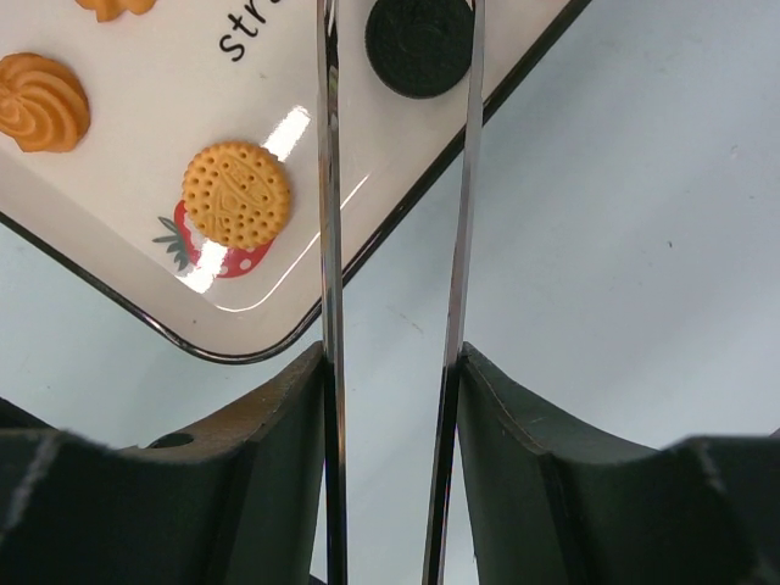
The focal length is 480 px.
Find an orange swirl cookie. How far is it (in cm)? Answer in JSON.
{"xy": [42, 100], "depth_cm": 20.1}
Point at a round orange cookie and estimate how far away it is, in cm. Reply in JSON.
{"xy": [237, 195], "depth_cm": 21.4}
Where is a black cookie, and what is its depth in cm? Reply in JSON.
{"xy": [419, 44], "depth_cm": 19.9}
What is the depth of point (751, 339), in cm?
25.5
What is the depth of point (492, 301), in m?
0.247
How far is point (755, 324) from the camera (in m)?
0.252
